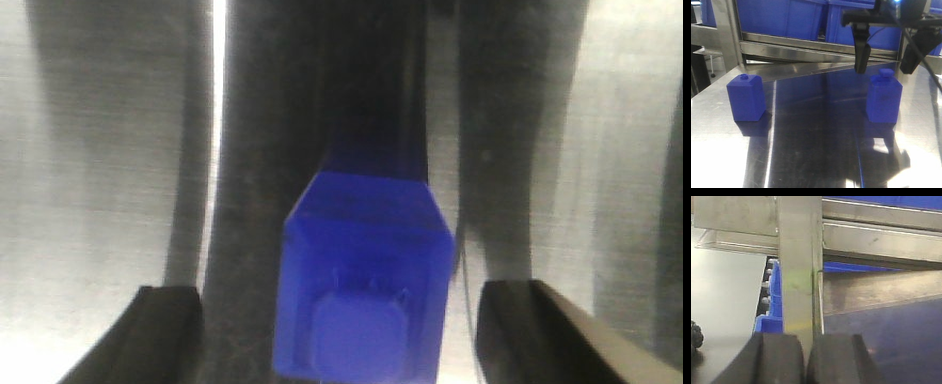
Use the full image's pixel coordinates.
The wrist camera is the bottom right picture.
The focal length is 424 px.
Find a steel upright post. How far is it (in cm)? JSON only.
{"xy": [797, 206], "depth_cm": 55.7}
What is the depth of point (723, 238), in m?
0.637
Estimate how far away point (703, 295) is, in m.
2.148
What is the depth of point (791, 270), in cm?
58.5
